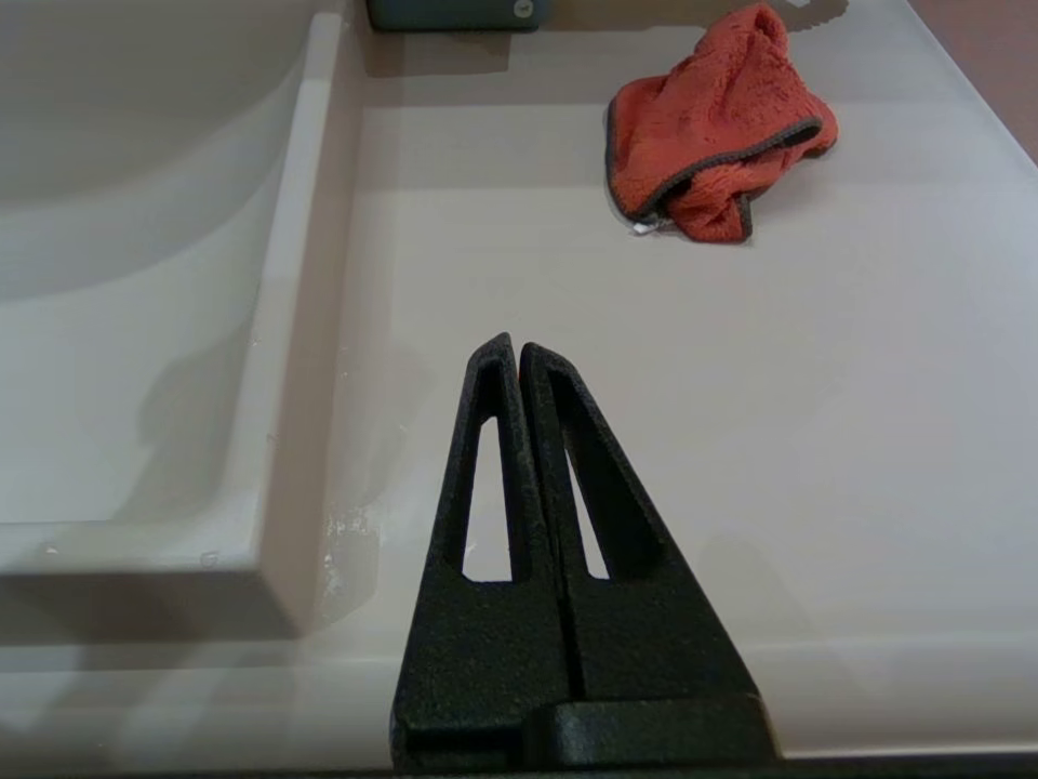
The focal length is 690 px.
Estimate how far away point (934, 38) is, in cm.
44.1
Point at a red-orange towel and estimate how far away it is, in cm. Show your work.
Pixel: (717, 123)
Edge pixels: (617, 210), (803, 80)
Size in pixels = sqrt((803 - 617)^2 + (210 - 80)^2) = 227 px
Real size: about 11.3 cm
Distance = focal length * real size / size in pixels = 690 * 11.3 / 227 = 34.3 cm
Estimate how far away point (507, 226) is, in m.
0.348
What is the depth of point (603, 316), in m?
0.314
